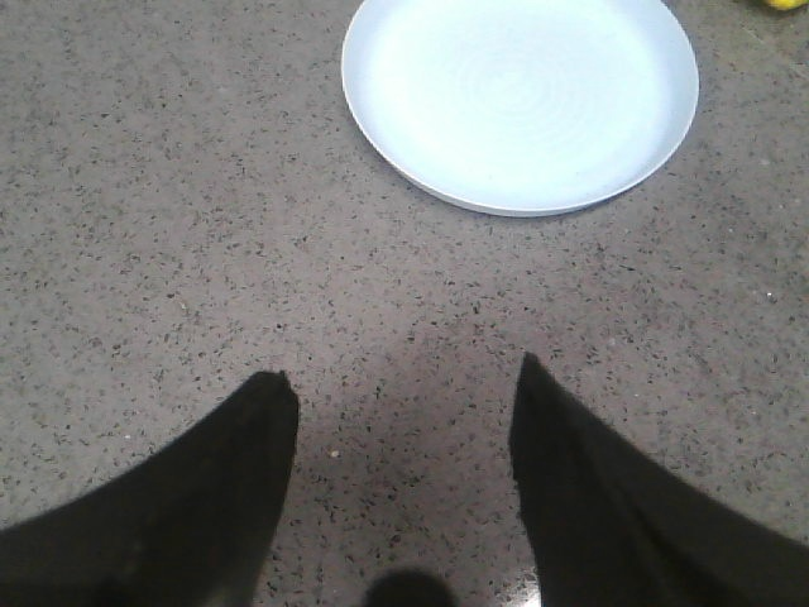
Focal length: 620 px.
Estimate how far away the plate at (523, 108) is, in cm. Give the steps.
Physical span ≈ 17.3 cm
Edge pixels: (350, 108), (695, 108)
Span in the image = 695 - 350 = 345 px
Distance from the camera = focal length × physical span / span in the image = 620 × 17.3 / 345 = 31.1 cm
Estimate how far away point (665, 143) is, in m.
0.31
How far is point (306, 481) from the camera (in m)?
0.25
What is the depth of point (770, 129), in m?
0.33
